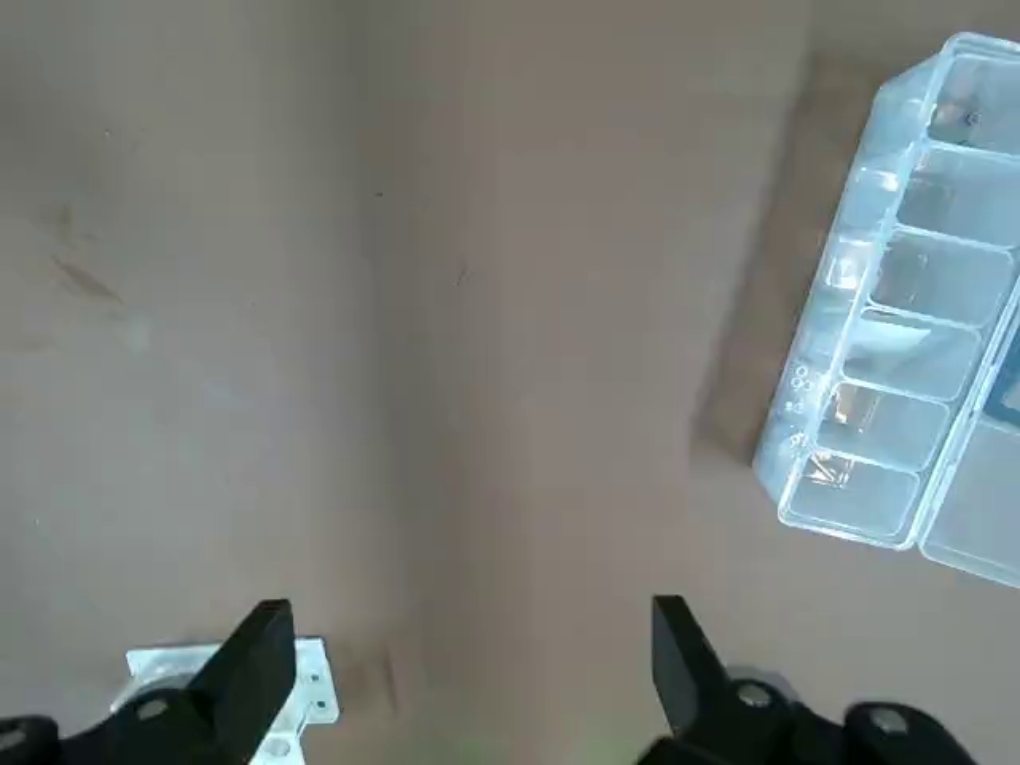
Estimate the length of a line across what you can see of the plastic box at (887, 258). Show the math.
Real size ≈ 35.6 cm
Edge pixels: (887, 83), (887, 545)
Size in the image = 545 − 83 = 462 px
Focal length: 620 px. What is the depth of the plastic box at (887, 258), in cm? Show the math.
Distance from the camera = focal length × real size / size in the image = 620 × 35.6 / 462 = 47.8 cm
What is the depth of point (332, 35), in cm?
50.1
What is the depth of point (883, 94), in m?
0.47
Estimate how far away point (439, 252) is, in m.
0.54
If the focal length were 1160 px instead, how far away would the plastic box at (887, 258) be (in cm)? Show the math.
Distance from the camera = focal length × real size / size in the image = 1160 × 35.6 / 462 = 89.4 cm
